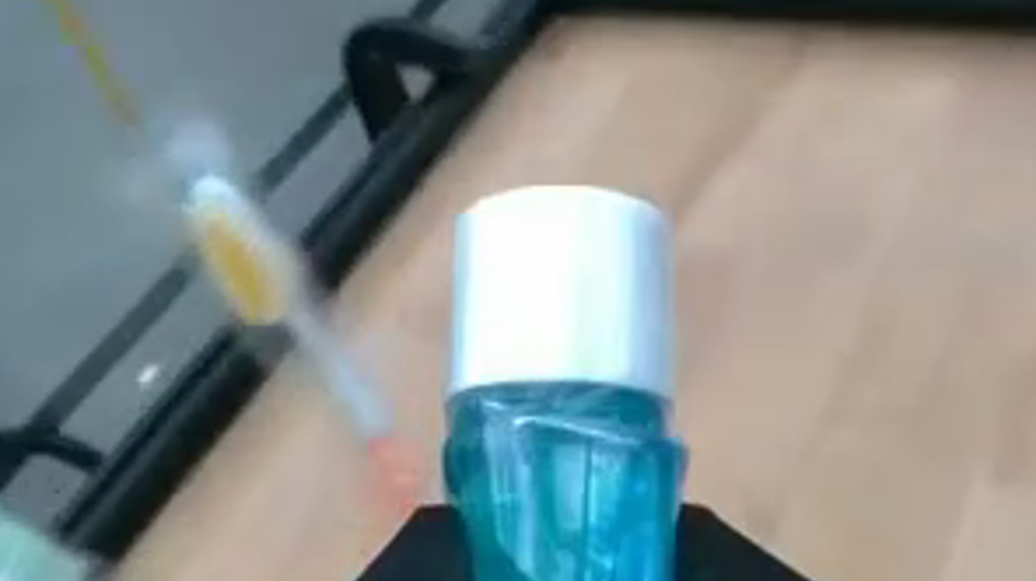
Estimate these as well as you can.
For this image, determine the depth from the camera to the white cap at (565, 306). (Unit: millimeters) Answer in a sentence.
The camera is separated from the white cap at (565, 306) by 100 mm.

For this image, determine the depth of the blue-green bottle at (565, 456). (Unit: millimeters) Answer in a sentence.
The camera is separated from the blue-green bottle at (565, 456) by 95 mm.

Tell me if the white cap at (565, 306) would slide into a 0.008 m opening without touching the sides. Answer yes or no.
no

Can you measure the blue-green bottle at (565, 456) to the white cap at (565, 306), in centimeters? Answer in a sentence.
The Euclidean distance from the blue-green bottle at (565, 456) to the white cap at (565, 306) measures 1.3 cm.

